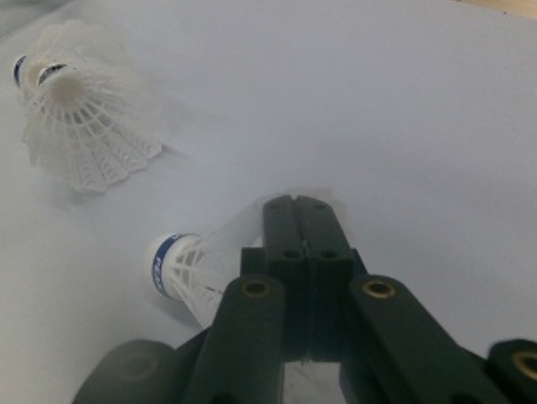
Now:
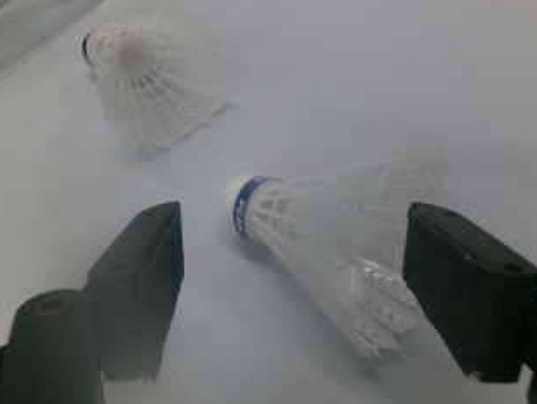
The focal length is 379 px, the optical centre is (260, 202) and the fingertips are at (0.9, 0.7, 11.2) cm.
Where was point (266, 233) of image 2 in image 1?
[180, 288]
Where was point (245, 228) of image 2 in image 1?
[164, 286]
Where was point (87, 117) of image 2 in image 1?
[15, 148]
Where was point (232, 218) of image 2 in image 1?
[151, 277]
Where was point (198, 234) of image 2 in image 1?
[128, 291]
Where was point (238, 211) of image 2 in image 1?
[156, 269]
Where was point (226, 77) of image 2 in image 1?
[166, 119]
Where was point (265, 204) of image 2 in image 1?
[179, 259]
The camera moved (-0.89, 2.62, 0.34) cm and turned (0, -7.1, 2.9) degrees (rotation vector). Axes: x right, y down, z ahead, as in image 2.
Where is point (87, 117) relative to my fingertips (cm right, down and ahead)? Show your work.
In image 1: (15, 148)
Lens distortion: small
Without the rotation = (15, 148) rotated by (0, 7.1, -2.9) degrees = (75, 162)
Parallax in y = 162 - 117 = 45 px
Pixels from centre = 162 - 202 = -40 px
Depth = (focal length * move down - pixels from centre * move ahead) / parallax = (379 * 2.62 - (-40) * 0.34) / 45 = (992.98 - (-13.6)) / 45 = 1006.58 / 45 = 22.4 cm
Right of the camera = (x - centre x) * depth / focal length = (87 - 260) * 22.4 / 379 = -10.2 cm
Down from the camera = (y - centre y) * depth / focal length = (117 - 202) * 22.4 / 379 = -5.0 cm
From the fingertips = (right, down, depth) - fingertips = (-10.2, -5.0, 22.4) - (0.9, 0.7, 11.2) = (-11.1, -5.7, 11.2) cm
Between the fingers? no
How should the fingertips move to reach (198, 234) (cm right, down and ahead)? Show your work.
In image 1: (128, 291)
Lens distortion: small
Without the rotation = (128, 291) rotated by (0, 7.1, -2.9) degrees = (183, 293)
Parallax in y = 293 - 234 = 59 px
Pixels from centre = 293 - 202 = 91 px
Depth = (focal length * move down - pixels from centre * move ahead) / parallax = (379 * 2.62 - 91 * 0.34) / 59 = (992.98 - 30.94) / 59 = 962.04 / 59 = 16.3 cm
Right of the camera = (x - centre x) * depth / focal length = (198 - 260) * 16.3 / 379 = -2.7 cm
Down from the camera = (y - centre y) * depth / focal length = (234 - 202) * 16.3 / 379 = 1.4 cm
From the fingertips = (right, down, depth) - fingertips = (-2.7, 1.4, 16.3) - (0.9, 0.7, 11.2) = (-3.6, 0.7, 5.1) cm
Between the fingers? no
